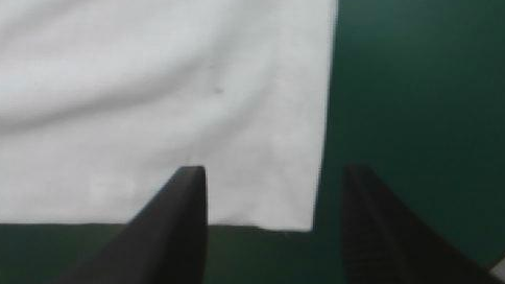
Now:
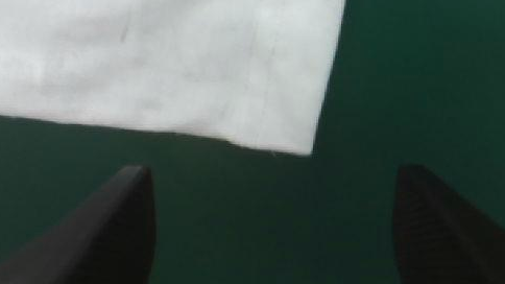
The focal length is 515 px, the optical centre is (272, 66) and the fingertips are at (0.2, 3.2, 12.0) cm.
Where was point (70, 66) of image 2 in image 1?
[153, 183]
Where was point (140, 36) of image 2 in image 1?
[198, 159]
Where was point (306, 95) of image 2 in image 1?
[305, 189]
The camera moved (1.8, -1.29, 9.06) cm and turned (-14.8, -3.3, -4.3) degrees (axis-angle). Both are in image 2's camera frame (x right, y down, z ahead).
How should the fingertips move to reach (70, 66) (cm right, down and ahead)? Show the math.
Match in image 1: (153, 183)
Lens distortion: small
Without the rotation = (153, 183) rotated by (14.8, 3.3, 4.3) degrees = (183, 40)
Disparity in x = 183 - 70 = 113 px
Pixels from centre = 183 - 272 = -89 px
Depth = (focal length * move right - pixels from centre * move ahead) / disparity = (515 * 1.8 - (-89) * 9.06) / 113 = (927 - (-806.34)) / 113 = 1733.34 / 113 = 15.3 cm
Right of the camera = (x - centre x) * depth / focal length = (70 - 272) * 15.3 / 515 = -6.0 cm
Down from the camera = (y - centre y) * depth / focal length = (66 - 66) * 15.3 / 515 = 0.0 cm
Offset = (right, down, depth) - fingertips = (-6.0, 0.0, 15.3) - (0.2, 3.2, 12.0) = (-6.2, -3.2, 3.3) cm
Would the fingertips close on that exact spot? no
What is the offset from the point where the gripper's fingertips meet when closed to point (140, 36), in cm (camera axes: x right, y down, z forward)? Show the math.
Match in image 1: (198, 159)
Lens distortion: small
Without the rotation = (198, 159) rotated by (14.8, 3.3, 4.3) degrees = (227, 20)
Disparity in x = 227 - 140 = 87 px
Pixels from centre = 227 - 272 = -45 px
Depth = (focal length * move right - pixels from centre * move ahead) / disparity = (515 * 1.8 - (-45) * 9.06) / 87 = (927 - (-407.7)) / 87 = 1334.7 / 87 = 15.3 cm
Right of the camera = (x - centre x) * depth / focal length = (140 - 272) * 15.3 / 515 = -3.9 cm
Down from the camera = (y - centre y) * depth / focal length = (36 - 66) * 15.3 / 515 = -0.9 cm
Offset = (right, down, depth) - fingertips = (-3.9, -0.9, 15.3) - (0.2, 3.2, 12.0) = (-4.1, -4.1, 3.3) cm
Would the fingertips close on that exact spot? no
